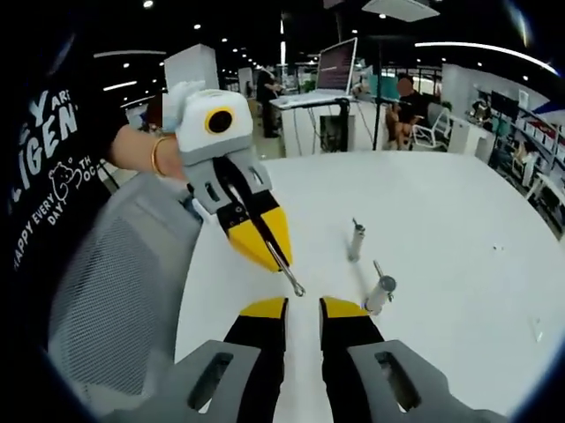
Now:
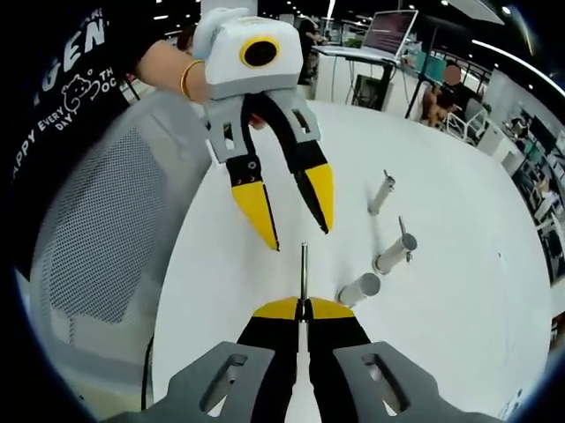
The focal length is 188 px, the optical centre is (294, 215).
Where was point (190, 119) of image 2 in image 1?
[168, 199]
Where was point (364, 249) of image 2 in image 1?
[351, 295]
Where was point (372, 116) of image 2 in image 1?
[336, 160]
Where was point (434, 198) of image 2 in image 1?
[412, 223]
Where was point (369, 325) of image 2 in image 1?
hidden
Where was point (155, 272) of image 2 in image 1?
[164, 344]
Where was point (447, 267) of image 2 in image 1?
[439, 283]
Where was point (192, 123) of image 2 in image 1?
[171, 203]
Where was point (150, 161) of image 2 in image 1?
[140, 246]
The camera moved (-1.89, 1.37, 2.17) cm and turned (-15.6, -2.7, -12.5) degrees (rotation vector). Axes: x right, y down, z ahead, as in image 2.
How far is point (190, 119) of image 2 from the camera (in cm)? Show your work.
Match in image 1: (168, 199)
Lens distortion: too large to triangulate
Depth: about 27.0 cm
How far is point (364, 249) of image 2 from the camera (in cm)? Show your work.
Match in image 1: (351, 295)
Lens distortion: too large to triangulate
Depth: about 21.5 cm
